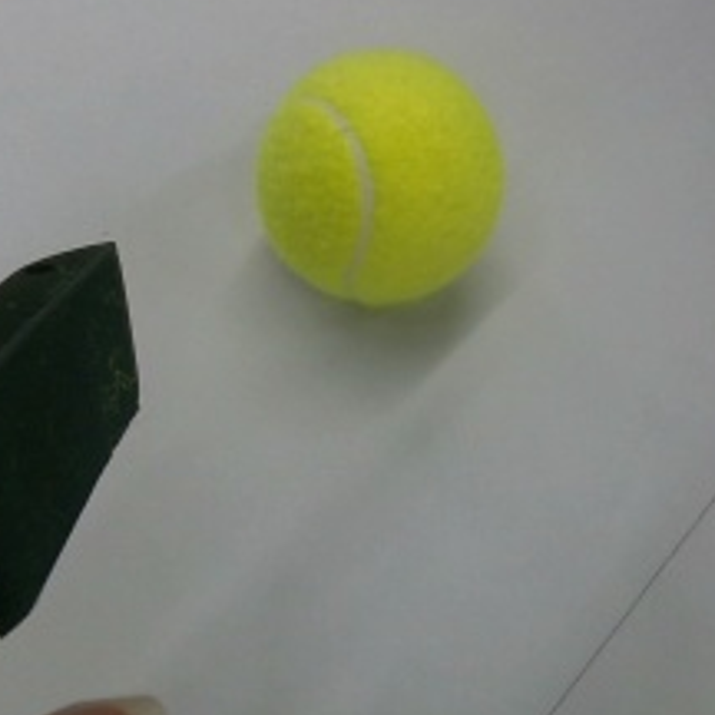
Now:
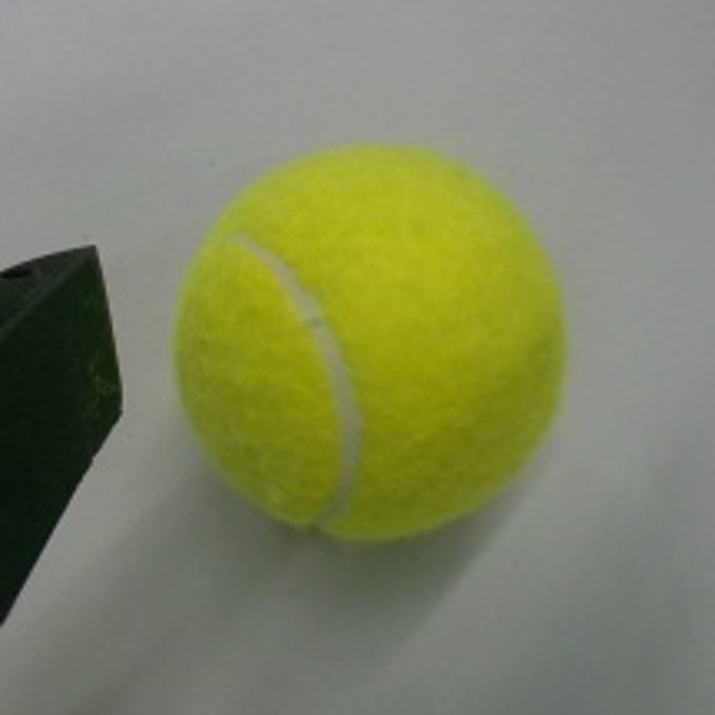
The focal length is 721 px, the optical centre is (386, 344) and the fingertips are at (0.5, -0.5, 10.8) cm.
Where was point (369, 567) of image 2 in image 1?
[385, 329]
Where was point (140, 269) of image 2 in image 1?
[207, 184]
